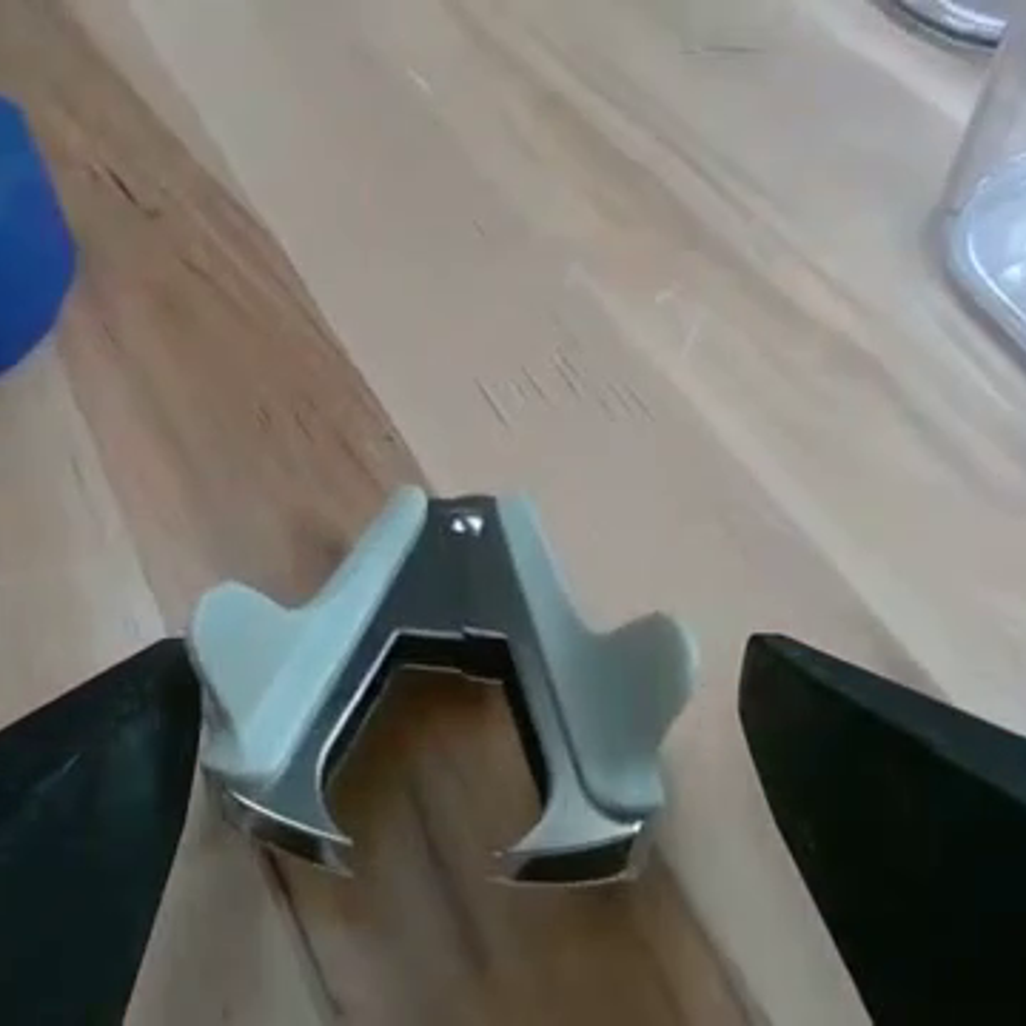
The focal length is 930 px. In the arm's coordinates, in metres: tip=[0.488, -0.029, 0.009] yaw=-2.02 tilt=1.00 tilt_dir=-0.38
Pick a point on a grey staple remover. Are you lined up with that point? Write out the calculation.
Grey staple remover: pixel (434, 654)
Going straight down, the gripper lands at: (488, 670)
Offset right in the image ≈ -0.007 m
Offset up in the image ≈ 0.002 m
Image right, in the arm's axes = (cos(yaw), sin(yaw)) = (cos(-2.02), sin(-2.02)) = (-0.434, -0.901)
Image up, in the arm's axes = (-sin(yaw), cos(yaw)) = (0.901, -0.434)
Move = offset right * image right + offset up * image up = -0.007 * (-0.434, -0.901) + 0.002 * (0.901, -0.434) = (0.005, 0.005) m
New position = tip + move = (0.488, -0.029) + (0.005, 0.005) = (0.493, -0.024) m
Distance to move = sqrt(0.005^2 + 0.005^2) = 0.007 m
Lined up (within 0.02 m)? 0.007 < 0.02, so yes
